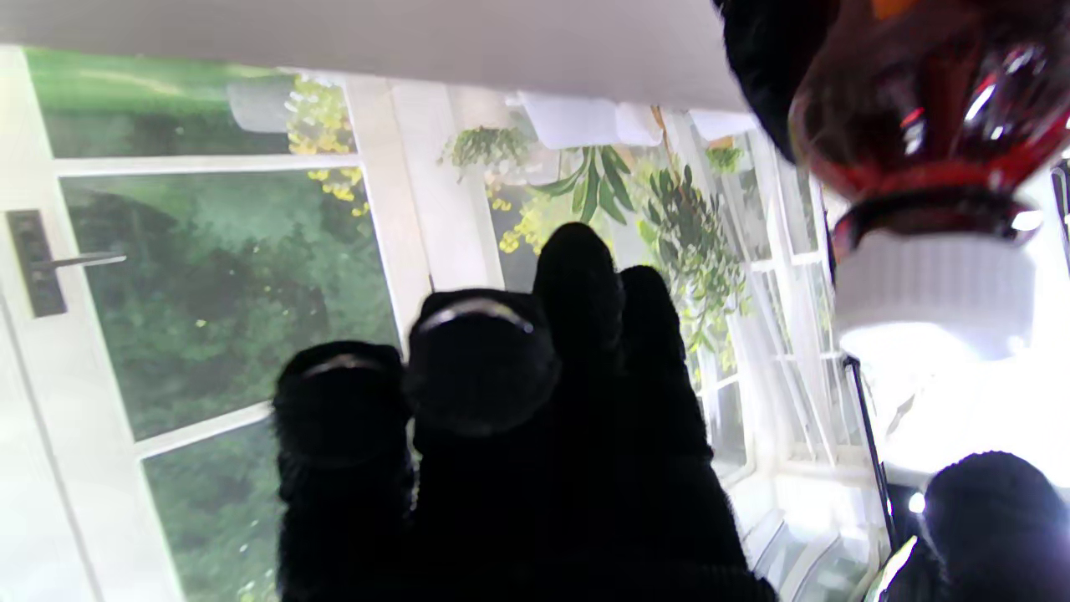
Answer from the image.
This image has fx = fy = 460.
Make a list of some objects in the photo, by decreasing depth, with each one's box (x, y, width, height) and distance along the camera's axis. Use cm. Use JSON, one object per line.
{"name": "green potted plant", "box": [705, 145, 38, 29], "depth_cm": 100.9}
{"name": "white plant pot", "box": [689, 110, 70, 32], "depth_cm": 96.8}
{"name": "green potted plant", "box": [639, 166, 107, 204], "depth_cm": 79.6}
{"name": "green potted plant", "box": [533, 145, 101, 79], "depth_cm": 66.0}
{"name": "white plant pot", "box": [520, 92, 142, 58], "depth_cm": 61.3}
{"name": "green potted plant", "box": [440, 126, 91, 47], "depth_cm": 55.0}
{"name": "white plant pot", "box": [452, 86, 61, 44], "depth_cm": 52.8}
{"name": "white plant pot", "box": [227, 75, 67, 58], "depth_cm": 39.7}
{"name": "white glass door", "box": [0, 47, 430, 555], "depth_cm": 35.3}
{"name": "black door handle", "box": [7, 210, 119, 108], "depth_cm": 30.7}

